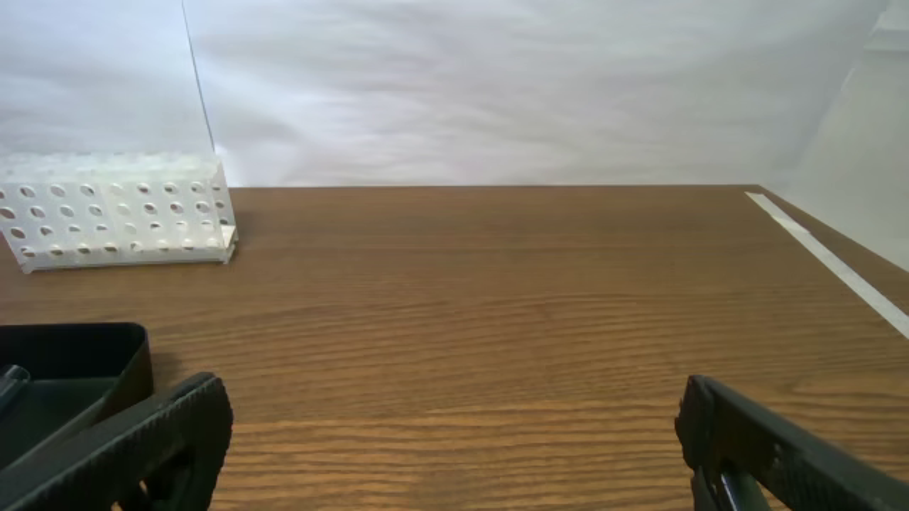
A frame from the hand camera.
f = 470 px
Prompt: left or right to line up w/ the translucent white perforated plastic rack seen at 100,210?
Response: Left for the translucent white perforated plastic rack seen at 100,210.

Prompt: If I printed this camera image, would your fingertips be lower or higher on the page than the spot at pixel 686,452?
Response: In the camera image, the fingertips appear higher than the spot at pixel 686,452.

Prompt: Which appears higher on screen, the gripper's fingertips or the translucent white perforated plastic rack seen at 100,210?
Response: The translucent white perforated plastic rack seen at 100,210 is higher in the shot.

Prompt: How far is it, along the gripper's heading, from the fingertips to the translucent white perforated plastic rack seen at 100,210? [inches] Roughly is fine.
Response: It's 11 in.

